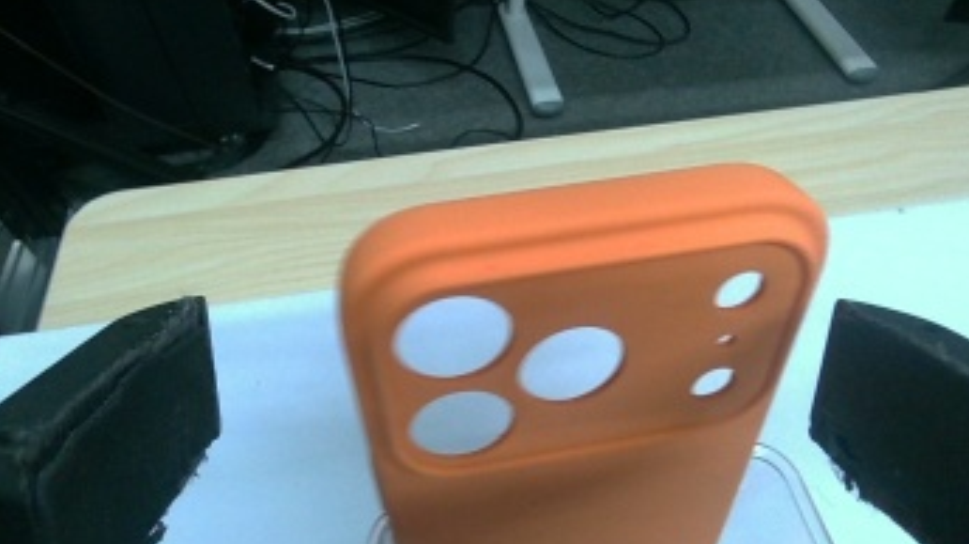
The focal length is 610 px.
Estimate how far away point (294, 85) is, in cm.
137.5
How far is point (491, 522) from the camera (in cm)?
11.6
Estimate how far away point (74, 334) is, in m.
0.250
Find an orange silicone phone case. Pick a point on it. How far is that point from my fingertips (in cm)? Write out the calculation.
Where the fingertips would meet: pixel (514, 314), depth ≈ 11.2 cm
Orange silicone phone case: pixel (564, 404), depth ≈ 9.9 cm
Forward = object depth - fingertip depth = 9.9 - 11.2 = -1.3 cm
Right of the fingertips ≈ 0.7 cm
Down from the fingertips ≈ 1.4 cm
Distance = √(forward² + right² + down²) = √((-1.3)² + 0.7² + 1.4²) = 2.0 cm
